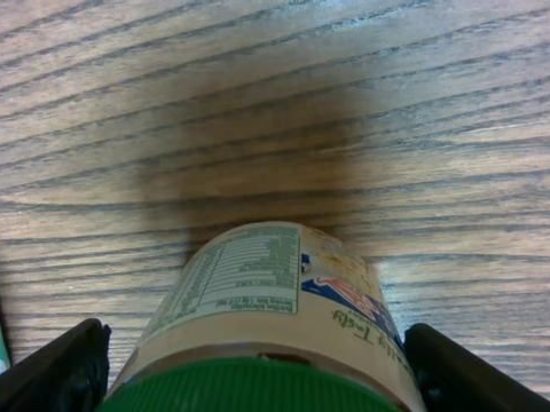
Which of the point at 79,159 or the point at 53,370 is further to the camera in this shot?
the point at 79,159

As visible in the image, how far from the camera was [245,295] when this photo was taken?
73 mm

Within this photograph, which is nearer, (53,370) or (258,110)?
(53,370)

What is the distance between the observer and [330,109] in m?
0.10

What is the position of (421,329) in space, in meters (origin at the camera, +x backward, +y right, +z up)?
(-0.088, 0.035, -0.029)

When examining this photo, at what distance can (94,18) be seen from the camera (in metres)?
0.10

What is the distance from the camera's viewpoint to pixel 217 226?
117 mm

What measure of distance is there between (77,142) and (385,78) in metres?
0.09

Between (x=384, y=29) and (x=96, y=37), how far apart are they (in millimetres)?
78

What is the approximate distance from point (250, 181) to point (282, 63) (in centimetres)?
3.5

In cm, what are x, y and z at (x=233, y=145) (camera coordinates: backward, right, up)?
(-10.9, -1.2, 1.8)

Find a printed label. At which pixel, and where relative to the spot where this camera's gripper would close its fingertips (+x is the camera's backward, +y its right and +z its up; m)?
[258,286], offset (0.019, -0.001, 0.018)

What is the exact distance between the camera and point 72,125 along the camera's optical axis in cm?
11.0

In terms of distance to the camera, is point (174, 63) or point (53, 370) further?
point (174, 63)

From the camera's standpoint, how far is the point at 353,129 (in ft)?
0.34

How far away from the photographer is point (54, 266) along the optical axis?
0.412 feet

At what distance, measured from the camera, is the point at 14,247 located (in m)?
0.12
